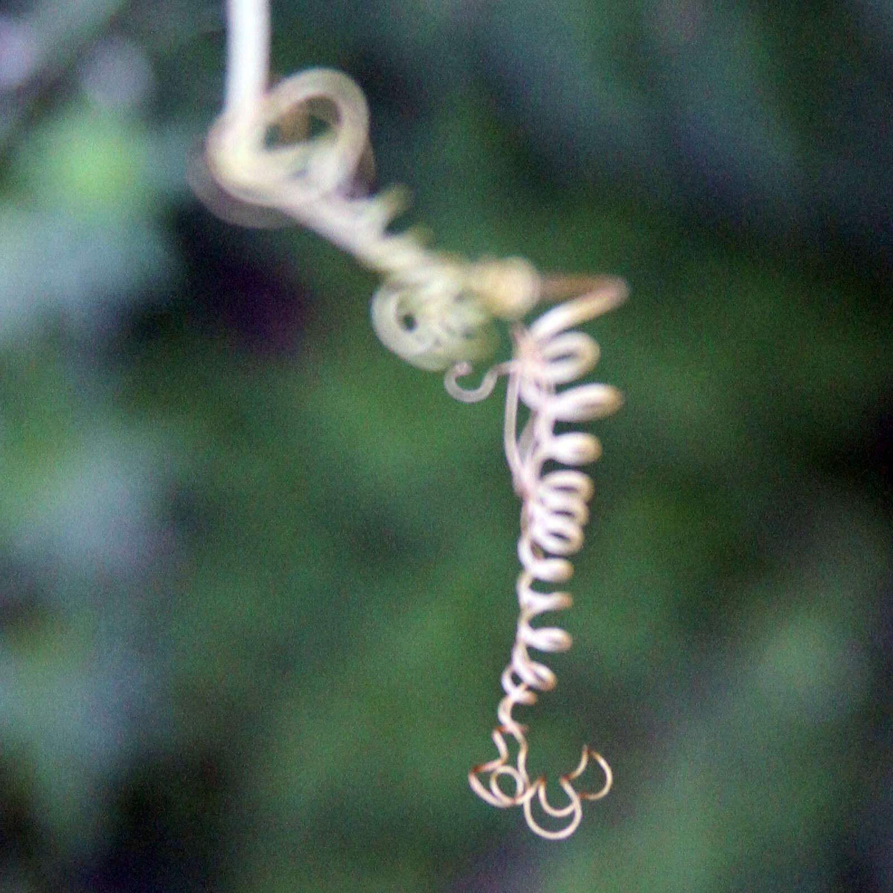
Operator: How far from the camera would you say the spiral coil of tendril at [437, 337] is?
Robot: Approximately 17.6 cm
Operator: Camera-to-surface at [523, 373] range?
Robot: Approximately 15.9 cm
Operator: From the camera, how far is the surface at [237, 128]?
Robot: Approximately 17.0 cm
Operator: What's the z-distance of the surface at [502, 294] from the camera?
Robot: Approximately 16.3 cm
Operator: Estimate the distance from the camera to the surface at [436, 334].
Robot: Approximately 17.6 cm
